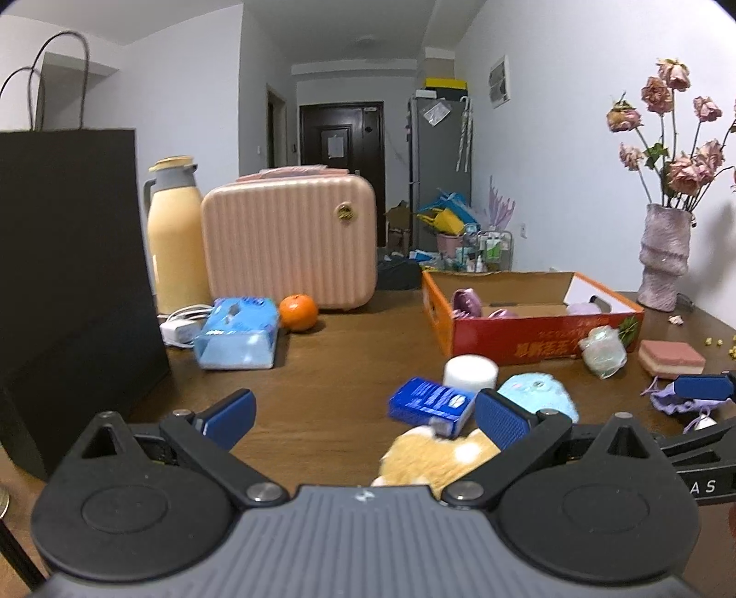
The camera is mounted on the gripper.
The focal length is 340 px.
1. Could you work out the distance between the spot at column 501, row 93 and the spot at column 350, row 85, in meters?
2.945 meters
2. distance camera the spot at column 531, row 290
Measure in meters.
0.625 meters
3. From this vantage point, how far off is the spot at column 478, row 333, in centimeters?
40.6 centimeters
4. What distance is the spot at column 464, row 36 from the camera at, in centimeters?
249.7 centimeters
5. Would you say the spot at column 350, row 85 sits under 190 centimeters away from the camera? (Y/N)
N
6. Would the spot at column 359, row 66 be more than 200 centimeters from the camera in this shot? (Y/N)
Y
